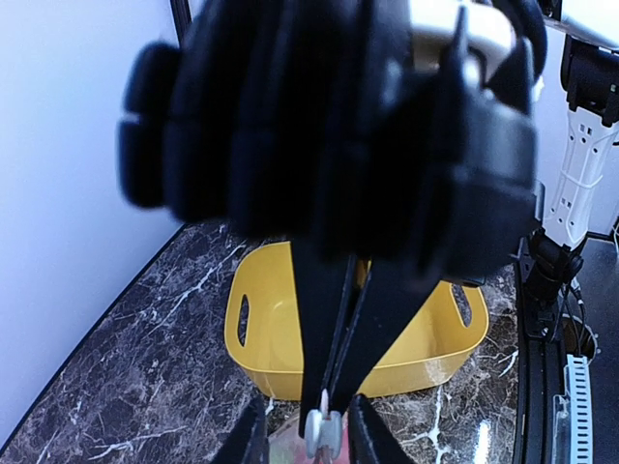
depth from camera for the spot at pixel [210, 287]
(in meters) Approximately 0.59 m.
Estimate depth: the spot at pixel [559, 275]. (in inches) I'd estimate 15 in.
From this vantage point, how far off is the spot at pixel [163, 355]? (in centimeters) That's 48 cm.
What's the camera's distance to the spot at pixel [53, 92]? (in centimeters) It's roughly 41 cm from the lens.
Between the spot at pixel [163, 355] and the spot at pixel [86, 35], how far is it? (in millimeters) Around 577 mm.
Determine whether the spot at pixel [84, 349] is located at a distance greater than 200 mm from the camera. Yes
